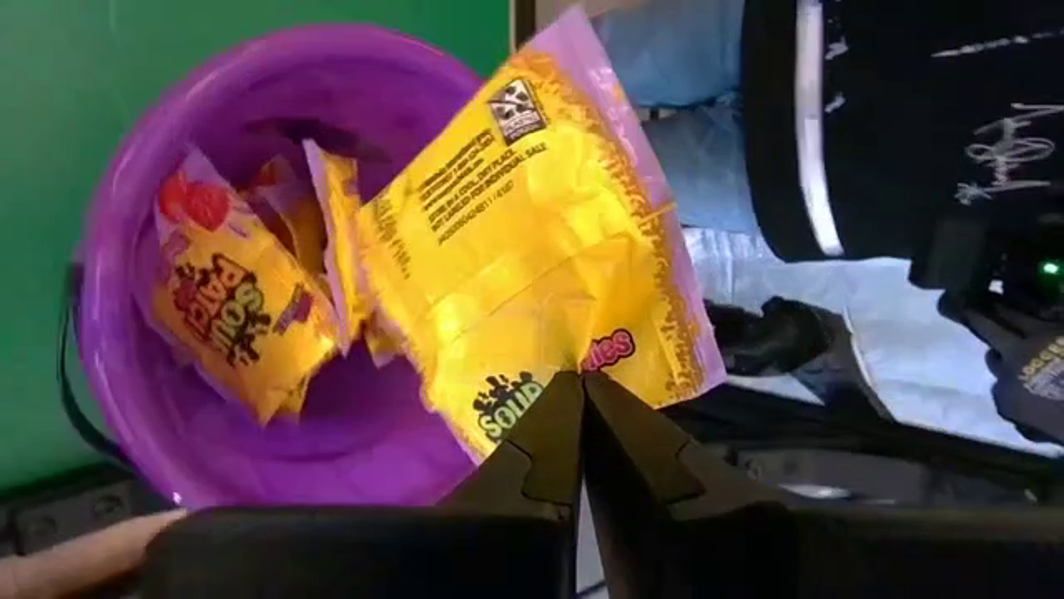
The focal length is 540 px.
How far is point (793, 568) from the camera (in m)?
0.036
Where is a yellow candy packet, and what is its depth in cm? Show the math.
Position in the image: (522, 252)
Opposite edges: (388, 322), (666, 186)
Size in the image = √((666 − 388)² + (322 − 186)²) = 309 px
Actual size ≈ 7.0 cm
Depth = focal length × actual size / size in the image = 540 × 7.0 / 309 = 12.2 cm
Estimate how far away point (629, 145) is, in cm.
10.8
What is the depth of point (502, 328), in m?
0.112
